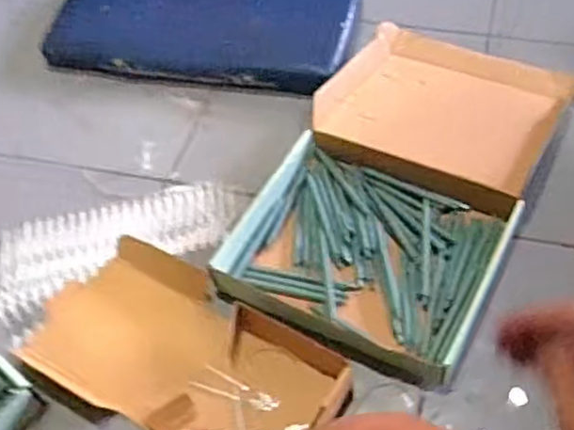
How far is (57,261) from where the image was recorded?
86.5cm

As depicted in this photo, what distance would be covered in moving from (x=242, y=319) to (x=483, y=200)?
1.081 ft

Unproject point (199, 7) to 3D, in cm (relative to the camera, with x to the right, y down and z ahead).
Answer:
(-13.7, -33.1, 109.6)

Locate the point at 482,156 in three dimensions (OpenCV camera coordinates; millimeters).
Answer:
(253, -76, 833)

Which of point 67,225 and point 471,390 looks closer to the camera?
point 471,390

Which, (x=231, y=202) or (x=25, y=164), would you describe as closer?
(x=231, y=202)

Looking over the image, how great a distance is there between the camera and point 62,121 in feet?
3.432

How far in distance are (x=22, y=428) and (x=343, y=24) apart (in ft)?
2.313

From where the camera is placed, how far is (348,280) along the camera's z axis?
790 mm

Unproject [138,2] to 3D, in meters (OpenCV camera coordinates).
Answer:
(-0.233, -0.340, 1.107)

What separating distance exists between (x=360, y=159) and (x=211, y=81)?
0.294 metres

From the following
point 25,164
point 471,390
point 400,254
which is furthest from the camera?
point 25,164

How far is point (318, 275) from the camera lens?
795mm

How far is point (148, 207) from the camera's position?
2.966 feet

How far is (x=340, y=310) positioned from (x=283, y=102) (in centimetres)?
35.1

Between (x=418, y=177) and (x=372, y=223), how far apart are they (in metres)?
0.092

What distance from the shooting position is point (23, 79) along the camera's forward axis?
110.9 cm

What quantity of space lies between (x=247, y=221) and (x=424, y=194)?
0.229 metres

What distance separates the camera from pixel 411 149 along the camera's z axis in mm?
860

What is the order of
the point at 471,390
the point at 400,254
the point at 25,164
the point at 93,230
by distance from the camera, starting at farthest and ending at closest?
the point at 25,164 > the point at 93,230 > the point at 400,254 > the point at 471,390

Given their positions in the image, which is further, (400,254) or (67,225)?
(67,225)

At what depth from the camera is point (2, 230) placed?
0.908 metres

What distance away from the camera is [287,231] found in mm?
838
